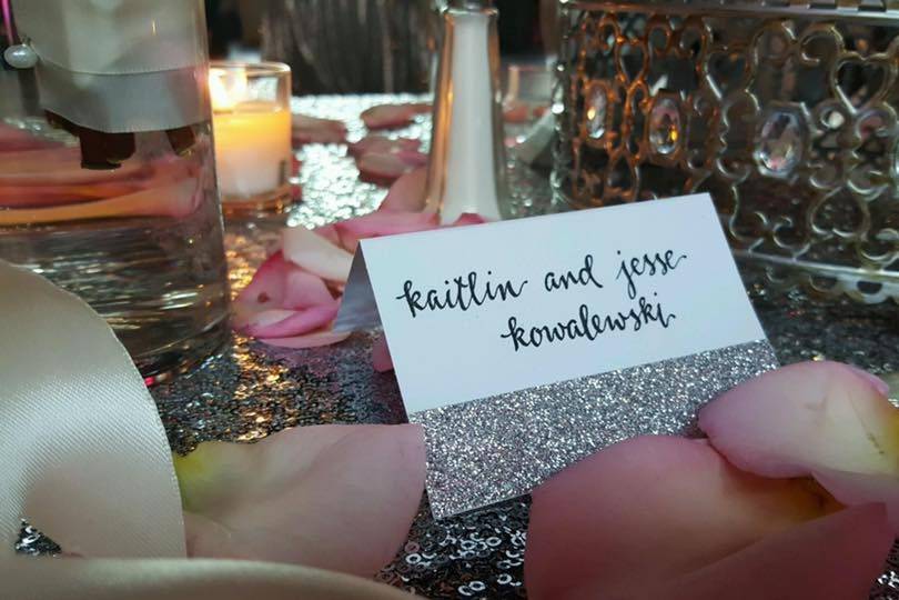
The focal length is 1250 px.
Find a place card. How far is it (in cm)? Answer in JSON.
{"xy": [555, 338], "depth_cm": 29.9}
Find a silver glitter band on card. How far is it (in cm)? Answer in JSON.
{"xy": [569, 423], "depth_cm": 29.0}
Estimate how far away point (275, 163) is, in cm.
46.9
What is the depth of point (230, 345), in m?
0.345
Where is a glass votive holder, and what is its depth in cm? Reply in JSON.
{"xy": [252, 135], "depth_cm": 45.6}
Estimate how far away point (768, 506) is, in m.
0.260
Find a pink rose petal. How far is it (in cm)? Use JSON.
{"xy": [306, 497], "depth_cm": 25.8}
